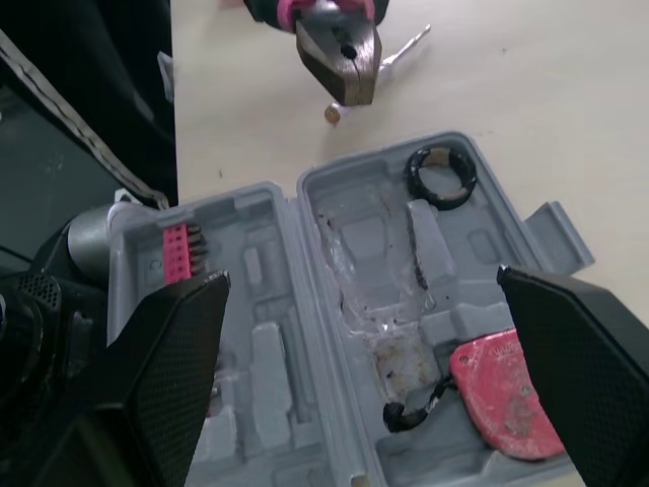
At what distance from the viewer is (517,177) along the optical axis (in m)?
0.273

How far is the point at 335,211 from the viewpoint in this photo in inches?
10.58

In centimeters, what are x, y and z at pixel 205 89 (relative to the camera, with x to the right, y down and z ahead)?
(-10.9, -13.7, 35.7)

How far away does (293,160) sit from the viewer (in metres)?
0.304

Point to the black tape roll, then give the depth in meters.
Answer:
[414,174], 0.259 meters

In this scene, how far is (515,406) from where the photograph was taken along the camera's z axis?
0.607 feet

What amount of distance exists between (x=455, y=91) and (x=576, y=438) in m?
0.300

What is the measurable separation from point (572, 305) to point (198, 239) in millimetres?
229

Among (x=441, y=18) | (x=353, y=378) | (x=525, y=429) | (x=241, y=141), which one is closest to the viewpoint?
(x=525, y=429)

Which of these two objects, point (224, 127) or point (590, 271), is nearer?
point (590, 271)

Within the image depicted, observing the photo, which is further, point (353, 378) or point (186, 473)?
point (353, 378)

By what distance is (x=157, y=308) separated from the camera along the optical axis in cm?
7.2

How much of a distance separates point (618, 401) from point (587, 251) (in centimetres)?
16.8

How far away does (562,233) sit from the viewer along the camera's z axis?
0.210m

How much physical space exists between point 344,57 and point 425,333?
151 millimetres

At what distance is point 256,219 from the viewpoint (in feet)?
0.883

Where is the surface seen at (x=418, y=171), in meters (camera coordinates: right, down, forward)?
(0.060, -0.046, 0.260)

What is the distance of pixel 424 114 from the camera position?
12.30 inches
